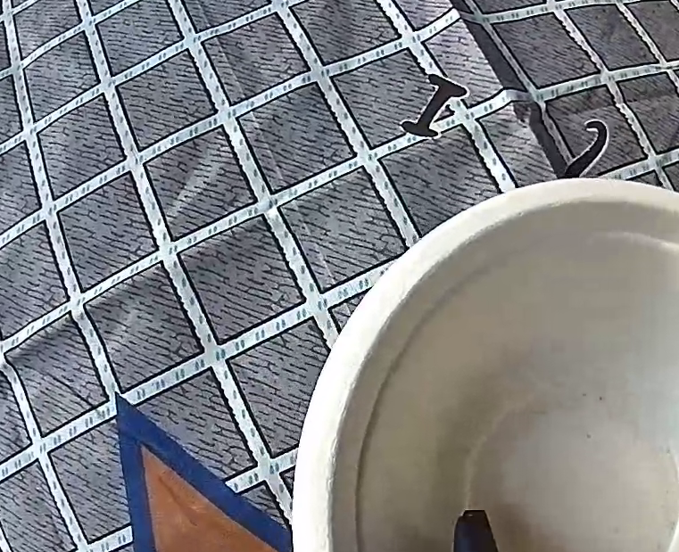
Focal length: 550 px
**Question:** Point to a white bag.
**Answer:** Not in frame.

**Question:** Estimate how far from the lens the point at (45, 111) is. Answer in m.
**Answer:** 0.357

